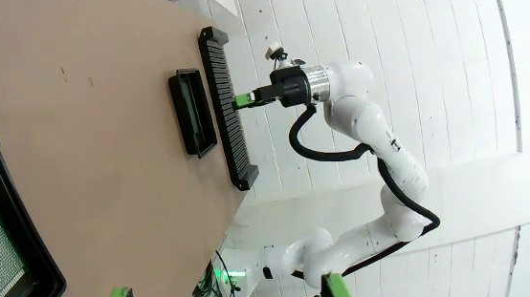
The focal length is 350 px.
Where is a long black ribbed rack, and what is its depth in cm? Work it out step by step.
Location: (212, 38)
Edges: (210, 26), (247, 189)
Apparent size = √((247 - 210)² + (189 - 26)²) = 167 px
Actual size ≈ 47.5 cm
Depth = focal length × actual size / apparent size = 350 × 47.5 / 167 = 99.6 cm
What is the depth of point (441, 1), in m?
1.683
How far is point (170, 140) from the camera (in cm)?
64.8
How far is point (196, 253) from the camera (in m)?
0.681
